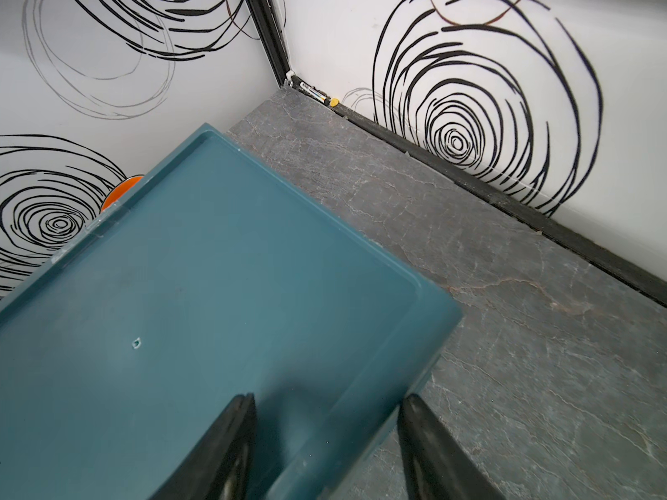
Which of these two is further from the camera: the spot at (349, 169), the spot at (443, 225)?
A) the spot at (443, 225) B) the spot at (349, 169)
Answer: B
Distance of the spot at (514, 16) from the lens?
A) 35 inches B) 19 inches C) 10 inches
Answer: C
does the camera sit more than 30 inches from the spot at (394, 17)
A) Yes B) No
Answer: B
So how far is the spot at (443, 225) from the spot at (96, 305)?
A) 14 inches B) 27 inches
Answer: A
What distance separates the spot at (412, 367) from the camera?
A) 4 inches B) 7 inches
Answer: A
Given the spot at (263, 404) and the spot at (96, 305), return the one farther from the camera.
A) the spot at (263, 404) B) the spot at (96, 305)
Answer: B
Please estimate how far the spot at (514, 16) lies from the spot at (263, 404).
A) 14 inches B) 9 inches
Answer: A
